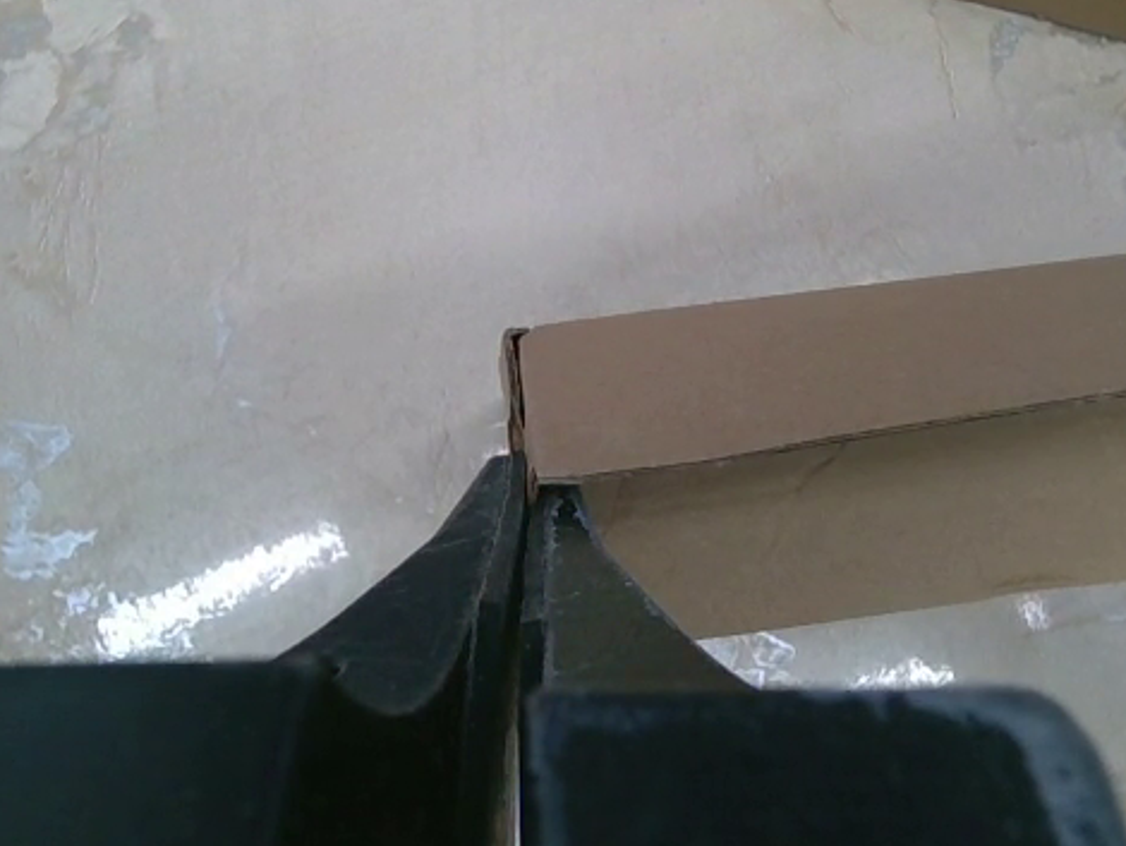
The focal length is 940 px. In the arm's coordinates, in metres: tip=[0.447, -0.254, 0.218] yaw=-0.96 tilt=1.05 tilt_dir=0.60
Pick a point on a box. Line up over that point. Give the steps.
Box: at (916, 492)
Where the gripper would land: (537, 507)
Gap right in the picture: about 0.073 m
Gap up in the picture: about 0.000 m
Picture right, in the arm's axes = (cos(yaw), sin(yaw)) = (cos(-0.96), sin(-0.96)) = (0.574, -0.819)
Picture up, in the arm's axes = (-sin(yaw), cos(yaw)) = (0.819, 0.574)
Move = gap right * picture right + gap up * picture up = 0.073 * (0.574, -0.819) + 0.000 * (0.819, 0.574) = (0.042, -0.060) m
Goal = tip + move = (0.447, -0.254) + (0.042, -0.060) = (0.489, -0.314) m
Length of the move = sqrt(0.042^2 + (-0.060)^2) = 0.073 m
Already lined up (within 0.02 m)? 0.073 >= 0.02, so no
